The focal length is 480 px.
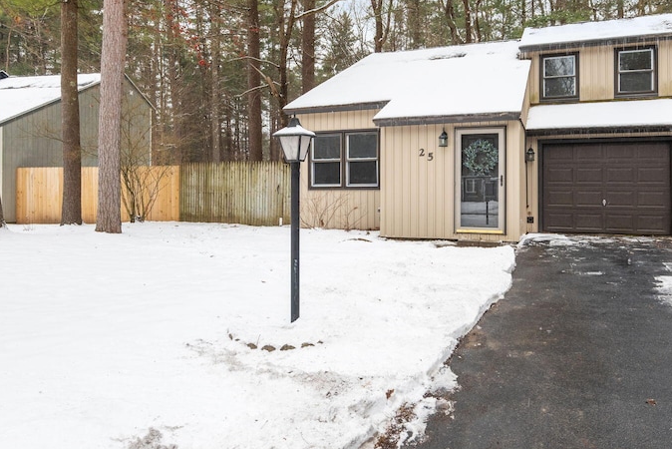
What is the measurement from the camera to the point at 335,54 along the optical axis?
19527 mm

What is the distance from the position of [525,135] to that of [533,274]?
490cm

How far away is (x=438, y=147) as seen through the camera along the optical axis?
940 centimetres

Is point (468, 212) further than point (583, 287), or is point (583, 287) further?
point (468, 212)

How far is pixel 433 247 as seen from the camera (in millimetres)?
8225

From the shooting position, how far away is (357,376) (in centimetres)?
288

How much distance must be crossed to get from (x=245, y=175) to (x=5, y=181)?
7619 millimetres

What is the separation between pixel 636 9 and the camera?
16293 mm

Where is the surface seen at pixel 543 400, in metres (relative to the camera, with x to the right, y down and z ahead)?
(1.21, 1.02, 2.70)

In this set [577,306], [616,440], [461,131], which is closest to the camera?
[616,440]

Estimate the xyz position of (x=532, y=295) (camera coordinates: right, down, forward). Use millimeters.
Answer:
(2195, 787, 5137)

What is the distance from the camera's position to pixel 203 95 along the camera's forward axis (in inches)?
840

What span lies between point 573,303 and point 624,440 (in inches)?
109

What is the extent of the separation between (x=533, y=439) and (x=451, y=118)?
7.34m

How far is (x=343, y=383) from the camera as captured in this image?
2796mm

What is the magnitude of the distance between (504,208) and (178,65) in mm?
17369

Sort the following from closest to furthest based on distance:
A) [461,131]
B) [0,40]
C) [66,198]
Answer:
1. [461,131]
2. [66,198]
3. [0,40]

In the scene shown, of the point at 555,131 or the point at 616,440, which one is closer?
the point at 616,440

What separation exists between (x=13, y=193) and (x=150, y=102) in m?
5.93

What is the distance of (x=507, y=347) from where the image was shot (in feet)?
11.8

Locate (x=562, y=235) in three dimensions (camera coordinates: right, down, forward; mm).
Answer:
(5012, 247, 10095)

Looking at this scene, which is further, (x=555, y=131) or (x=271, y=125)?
(x=271, y=125)

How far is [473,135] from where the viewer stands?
9.23 metres
